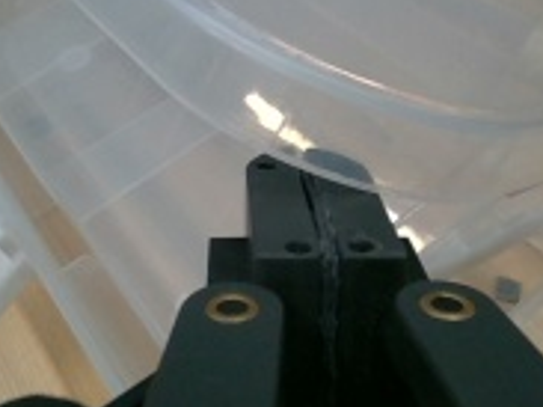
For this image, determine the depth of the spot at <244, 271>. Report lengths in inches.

Somewhere near 3.4 inches.

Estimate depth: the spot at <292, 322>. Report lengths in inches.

Maybe 3.1 inches.

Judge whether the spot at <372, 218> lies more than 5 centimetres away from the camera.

yes

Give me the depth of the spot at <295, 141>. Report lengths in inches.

Around 3.8 inches.

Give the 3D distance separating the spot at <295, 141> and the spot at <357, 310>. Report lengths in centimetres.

2.9 centimetres or so.

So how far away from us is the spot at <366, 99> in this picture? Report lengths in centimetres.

The spot at <366, 99> sits about 9.3 centimetres away.

